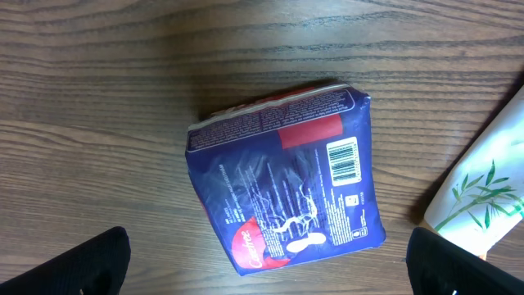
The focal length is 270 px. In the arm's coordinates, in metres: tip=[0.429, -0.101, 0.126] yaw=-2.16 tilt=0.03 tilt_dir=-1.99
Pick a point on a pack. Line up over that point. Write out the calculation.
Pack: at (279, 152)
Where the gripper would land: (258, 150)
Offset right in the image ≈ 0.014 m
Offset up in the image ≈ -0.001 m
Image right, in the arm's axes = (cos(yaw), sin(yaw)) = (cos(-2.16), sin(-2.16)) = (-0.556, -0.831)
Image up, in the arm's axes = (-sin(yaw), cos(yaw)) = (0.831, -0.556)
Move = offset right × image right + offset up × image up = 0.014 × (-0.556, -0.831) + (-0.001) × (0.831, -0.556) = (-0.009, -0.011) m
New position = tip + move = (0.429, -0.101) + (-0.009, -0.011) = (0.420, -0.112) m
Length of the move = √((-0.009)² + (-0.011)²) = 0.014 m
Already lined up (within 0.02 m)? 0.014 < 0.02, so yes
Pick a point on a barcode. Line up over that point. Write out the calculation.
Barcode: at (342, 148)
Where the gripper would land: (258, 150)
Offset right in the image ≈ 0.052 m
Offset up in the image ≈ 0.001 m
Image right, in the arm's axes = (cos(yaw), sin(yaw)) = (cos(-2.16), sin(-2.16)) = (-0.556, -0.831)
Image up, in the arm's axes = (-sin(yaw), cos(yaw)) = (0.831, -0.556)
Move = offset right × image right + offset up × image up = 0.052 × (-0.556, -0.831) + 0.001 × (0.831, -0.556) = (-0.028, -0.044) m
New position = tip + move = (0.429, -0.101) + (-0.028, -0.044) = (0.401, -0.145) m
Length of the move = √((-0.028)² + (-0.044)²) = 0.052 m
Already lined up (within 0.02 m)? 0.052 ≥ 0.02, so no
